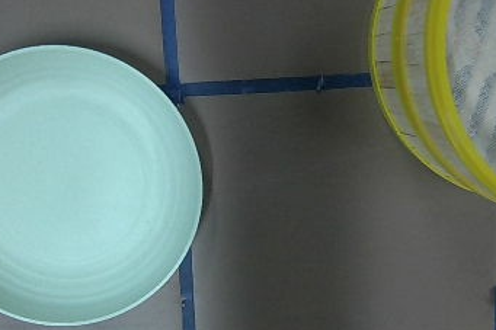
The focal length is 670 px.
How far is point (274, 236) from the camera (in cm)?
51.0
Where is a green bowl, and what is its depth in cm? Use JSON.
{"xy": [58, 180], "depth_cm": 49.5}
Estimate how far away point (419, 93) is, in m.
0.40
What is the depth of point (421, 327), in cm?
52.2
